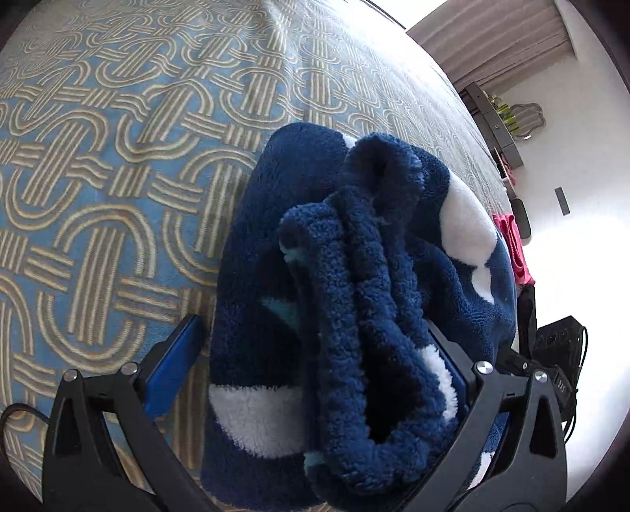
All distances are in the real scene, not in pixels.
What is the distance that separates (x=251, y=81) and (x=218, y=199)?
13.9cm

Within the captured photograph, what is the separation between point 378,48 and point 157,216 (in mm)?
640

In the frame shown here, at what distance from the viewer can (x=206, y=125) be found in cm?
15.3

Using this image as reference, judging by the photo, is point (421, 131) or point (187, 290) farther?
point (421, 131)

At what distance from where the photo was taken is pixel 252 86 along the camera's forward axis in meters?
0.19

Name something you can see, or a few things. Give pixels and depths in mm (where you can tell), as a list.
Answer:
- dark shelf (496, 118)
- pink cloth (512, 244): 385 mm
- patterned bed cover (118, 157): 112 mm
- pants (354, 275)

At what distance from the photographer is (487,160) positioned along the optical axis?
0.65 m

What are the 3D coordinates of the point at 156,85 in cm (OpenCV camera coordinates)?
(-12.1, -13.3, 13.5)

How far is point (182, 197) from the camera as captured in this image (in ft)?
0.43

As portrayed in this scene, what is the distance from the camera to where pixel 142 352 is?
0.10 meters

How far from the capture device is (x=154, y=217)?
0.12 meters

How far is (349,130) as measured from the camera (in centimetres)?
24.1

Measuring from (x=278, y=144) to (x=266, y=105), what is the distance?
0.270 feet

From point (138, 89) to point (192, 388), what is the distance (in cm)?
21.4

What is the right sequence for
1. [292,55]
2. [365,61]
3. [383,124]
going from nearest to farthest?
[292,55], [383,124], [365,61]

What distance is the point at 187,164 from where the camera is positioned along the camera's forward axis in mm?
138

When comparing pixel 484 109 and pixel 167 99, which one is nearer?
pixel 167 99

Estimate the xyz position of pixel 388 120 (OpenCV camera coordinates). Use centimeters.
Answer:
(12.0, -18.8, 30.1)
